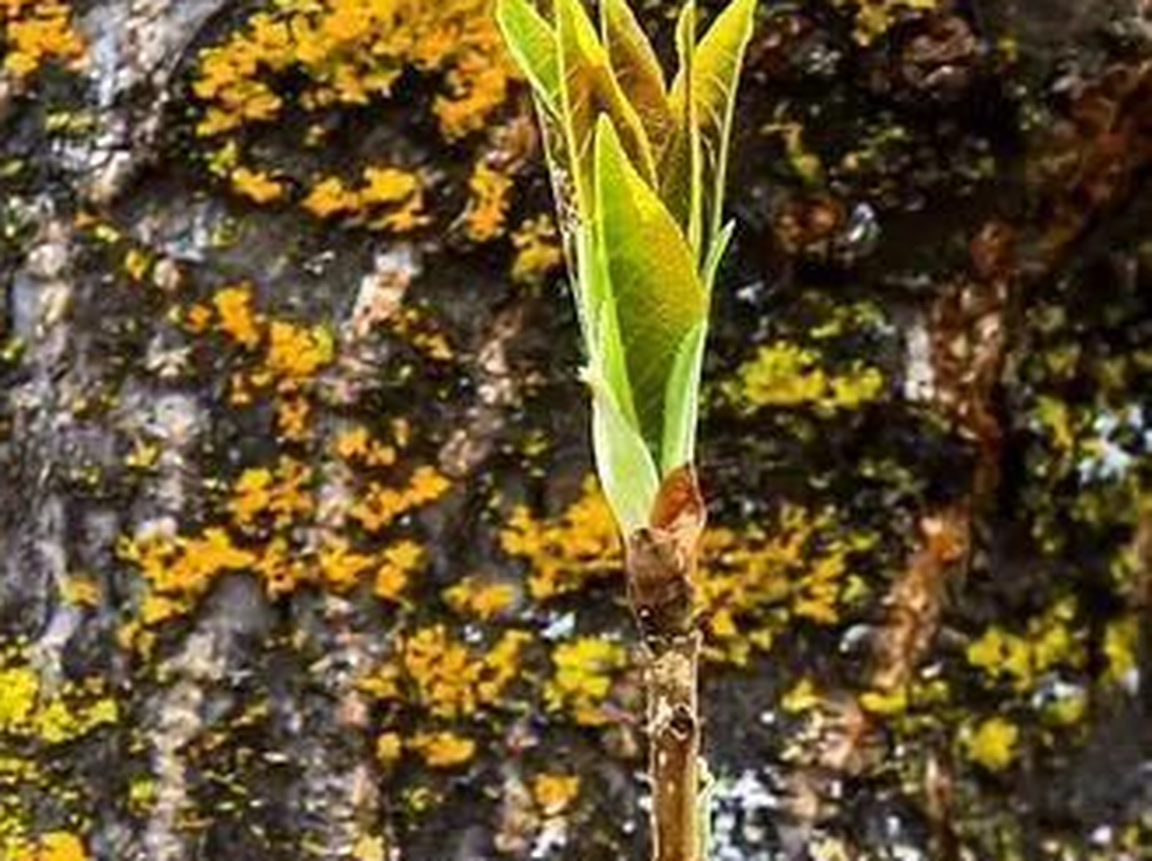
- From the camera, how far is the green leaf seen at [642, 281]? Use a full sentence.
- The green leaf seen at [642, 281] appears at a camera distance of 10.4 inches.
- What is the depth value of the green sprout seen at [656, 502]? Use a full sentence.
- Relative to the camera, the green sprout seen at [656, 502] sits at a depth of 10.7 inches.
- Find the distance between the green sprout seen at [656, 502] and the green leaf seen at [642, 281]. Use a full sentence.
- As the crow flies, the green sprout seen at [656, 502] to the green leaf seen at [642, 281] is 0.7 inches.
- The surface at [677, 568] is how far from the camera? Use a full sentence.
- The distance between the lens and the surface at [677, 568] is 10.6 inches.
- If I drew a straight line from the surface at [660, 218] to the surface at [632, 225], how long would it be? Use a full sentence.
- The distance from the surface at [660, 218] to the surface at [632, 225] is 0.1 inches.
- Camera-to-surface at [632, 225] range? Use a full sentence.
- From the lens, the surface at [632, 225] is about 10.4 inches away.
